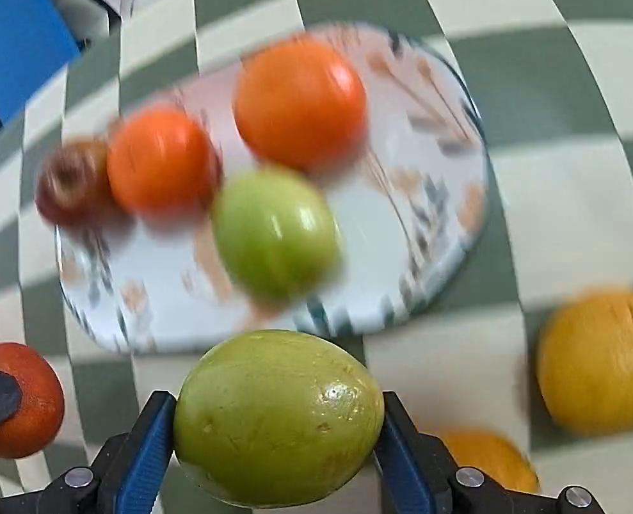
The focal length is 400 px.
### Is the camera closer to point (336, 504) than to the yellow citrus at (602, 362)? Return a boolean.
false

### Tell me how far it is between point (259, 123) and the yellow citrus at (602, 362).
172 mm

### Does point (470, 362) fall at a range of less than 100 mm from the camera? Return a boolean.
false

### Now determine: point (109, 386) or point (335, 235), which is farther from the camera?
point (109, 386)

